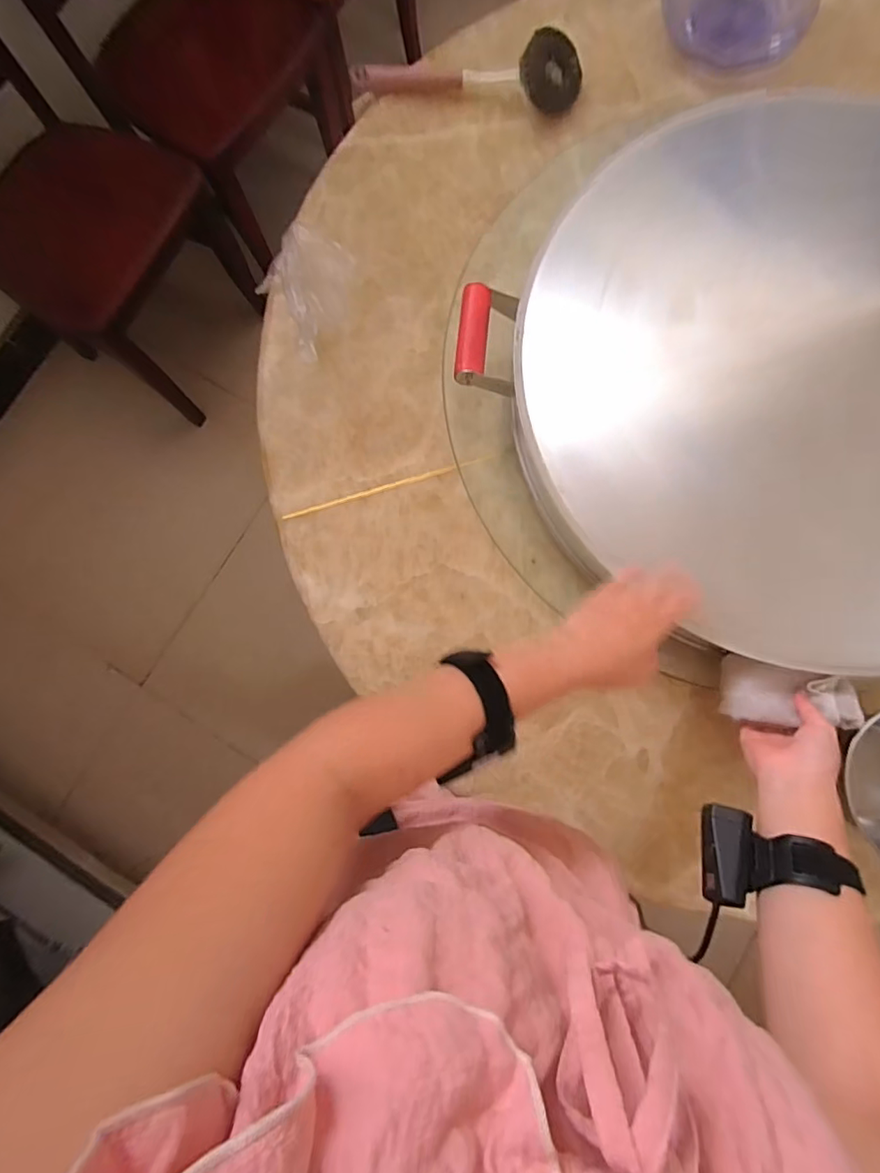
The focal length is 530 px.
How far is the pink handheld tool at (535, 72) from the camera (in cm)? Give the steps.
Edges: (358, 95), (575, 46)
Real span across the line of sight ≈ 29.8 cm
Apparent span = √((575 − 358)² + (95 − 46)²) = 222 px
Depth = focal length × real span / apparent span = 530 × 29.8 / 222 = 71.1 cm
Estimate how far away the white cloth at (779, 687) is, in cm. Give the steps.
Edges: (720, 684), (864, 716)
Real span across the line of sight ≈ 14.6 cm
Apparent span = √((864 − 720)² + (716 − 684)²) = 148 px
Depth = focal length × real span / apparent span = 530 × 14.6 / 148 = 52.3 cm
